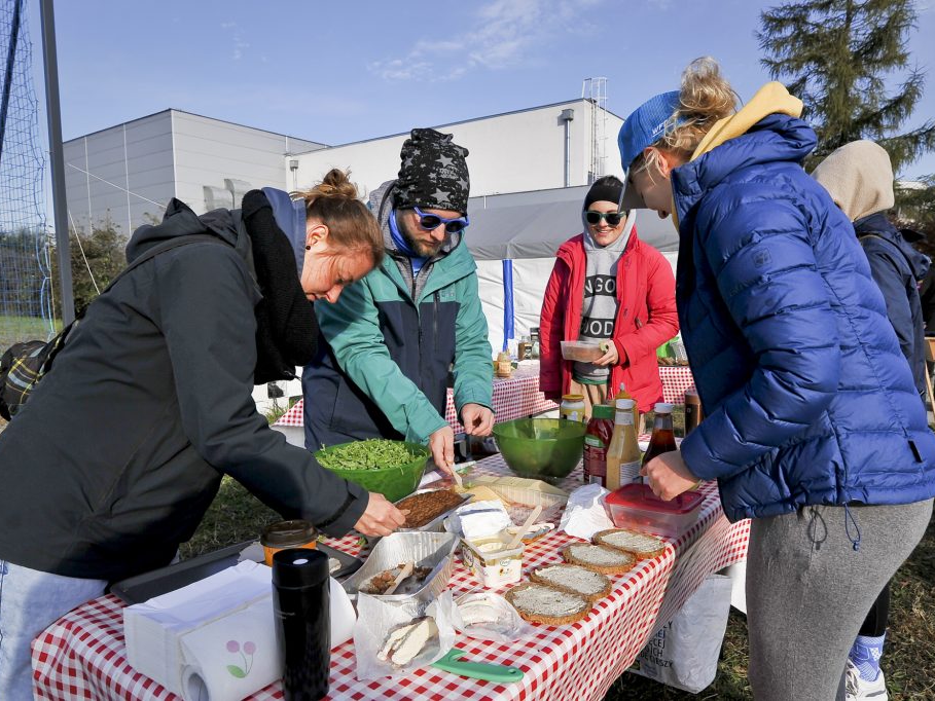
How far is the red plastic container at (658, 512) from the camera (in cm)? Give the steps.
Opposite edges: (604, 502), (699, 513)
Real size ≈ 24.7 cm
Apparent size = sqrt((699 - 604)^2 + (513 - 502)^2) = 96 px
Focal length ≈ 640 px
Depth = focal length * real size / apparent size = 640 * 24.7 / 96 = 164.7 cm
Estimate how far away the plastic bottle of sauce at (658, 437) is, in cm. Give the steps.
Opposite edges: (659, 402), (645, 464)
Real size ≈ 17.8 cm
Apparent size = sqrt((659 - 645)^2 + (464 - 402)^2) = 64 px
Depth = focal length * real size / apparent size = 640 * 17.8 / 64 = 178.0 cm
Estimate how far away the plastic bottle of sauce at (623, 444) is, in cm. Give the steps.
Opposite edges: (623, 398), (623, 485)
Real size ≈ 25.2 cm
Apparent size = 485 - 398 = 87 px
Depth = focal length * real size / apparent size = 640 * 25.2 / 87 = 185.4 cm
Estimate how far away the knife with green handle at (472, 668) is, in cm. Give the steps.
Opposite edges: (442, 657), (517, 682)
Real size ≈ 12.8 cm
Apparent size = sqrt((517 - 442)^2 + (682 - 657)^2) = 79 px
Depth = focal length * real size / apparent size = 640 * 12.8 / 79 = 103.7 cm
